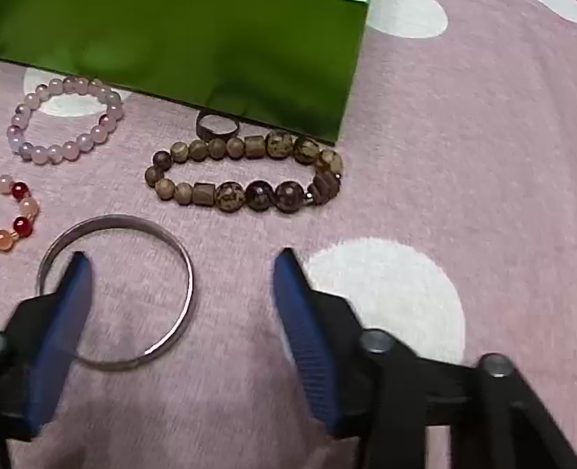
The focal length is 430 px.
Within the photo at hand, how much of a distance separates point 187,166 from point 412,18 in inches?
6.99

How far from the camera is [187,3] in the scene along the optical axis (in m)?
0.14

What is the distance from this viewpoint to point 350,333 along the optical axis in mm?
93

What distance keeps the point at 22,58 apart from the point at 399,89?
208 millimetres

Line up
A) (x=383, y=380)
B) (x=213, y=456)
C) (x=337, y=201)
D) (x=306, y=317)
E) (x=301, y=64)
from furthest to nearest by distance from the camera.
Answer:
(x=337, y=201) > (x=301, y=64) > (x=213, y=456) > (x=306, y=317) > (x=383, y=380)

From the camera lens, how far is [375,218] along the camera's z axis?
6.92 inches

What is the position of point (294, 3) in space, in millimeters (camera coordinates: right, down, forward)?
(5, -77, 132)

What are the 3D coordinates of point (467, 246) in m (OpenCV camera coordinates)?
(0.077, 0.008, 0.174)

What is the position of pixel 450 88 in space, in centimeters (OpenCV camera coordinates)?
(9.3, -7.4, 21.7)

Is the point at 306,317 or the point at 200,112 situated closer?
the point at 306,317

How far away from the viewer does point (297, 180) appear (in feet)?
0.59

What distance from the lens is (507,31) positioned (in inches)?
9.95

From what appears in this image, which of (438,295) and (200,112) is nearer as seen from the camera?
(438,295)

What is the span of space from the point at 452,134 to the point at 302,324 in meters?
0.14

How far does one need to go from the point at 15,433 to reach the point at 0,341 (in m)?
0.02

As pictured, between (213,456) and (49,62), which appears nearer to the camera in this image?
(213,456)

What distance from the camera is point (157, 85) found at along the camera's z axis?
18.5cm

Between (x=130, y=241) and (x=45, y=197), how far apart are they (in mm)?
46

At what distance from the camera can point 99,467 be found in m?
0.12

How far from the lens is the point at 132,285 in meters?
0.15

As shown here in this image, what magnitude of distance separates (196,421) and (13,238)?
103 mm

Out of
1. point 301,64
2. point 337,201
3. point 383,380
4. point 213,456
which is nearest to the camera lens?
point 383,380

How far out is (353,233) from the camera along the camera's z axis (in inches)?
6.76
